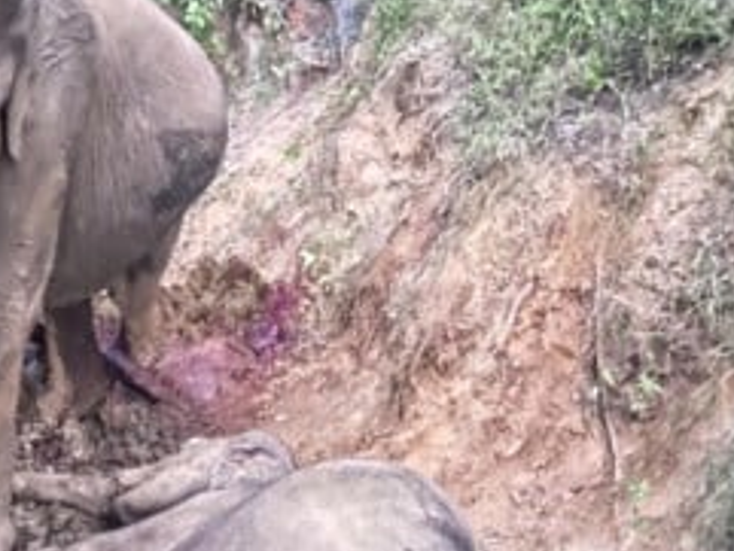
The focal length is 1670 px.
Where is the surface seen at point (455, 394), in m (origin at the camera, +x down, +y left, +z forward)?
(0.33, -0.24, 4.62)

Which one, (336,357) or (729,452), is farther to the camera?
(336,357)

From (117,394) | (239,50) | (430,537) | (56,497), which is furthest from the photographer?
(239,50)

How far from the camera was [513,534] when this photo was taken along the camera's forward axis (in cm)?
424

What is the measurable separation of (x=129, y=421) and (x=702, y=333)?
1.73m

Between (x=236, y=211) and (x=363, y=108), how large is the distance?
0.60 metres

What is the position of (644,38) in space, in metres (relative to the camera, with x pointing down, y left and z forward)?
(-0.67, -0.77, 4.83)

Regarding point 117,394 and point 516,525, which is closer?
point 516,525

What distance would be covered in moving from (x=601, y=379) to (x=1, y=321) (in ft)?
5.00

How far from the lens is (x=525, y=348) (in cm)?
454

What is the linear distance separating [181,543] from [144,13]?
1587 millimetres

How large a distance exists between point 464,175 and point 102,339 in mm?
1296

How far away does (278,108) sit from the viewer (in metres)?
6.26

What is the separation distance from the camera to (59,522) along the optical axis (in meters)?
4.21

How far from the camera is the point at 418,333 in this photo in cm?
486

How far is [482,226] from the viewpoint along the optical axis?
4.86 metres

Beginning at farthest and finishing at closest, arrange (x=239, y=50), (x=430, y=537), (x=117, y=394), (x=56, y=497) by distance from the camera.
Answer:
(x=239, y=50)
(x=117, y=394)
(x=56, y=497)
(x=430, y=537)

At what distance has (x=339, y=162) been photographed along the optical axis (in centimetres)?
557

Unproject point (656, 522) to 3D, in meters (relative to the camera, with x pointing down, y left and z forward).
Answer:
(0.57, -0.66, 3.95)

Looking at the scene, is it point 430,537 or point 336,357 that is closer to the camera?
point 430,537

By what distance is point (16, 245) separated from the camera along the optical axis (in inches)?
151

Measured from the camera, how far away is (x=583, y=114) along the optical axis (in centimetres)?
484

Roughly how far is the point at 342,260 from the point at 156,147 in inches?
38.9
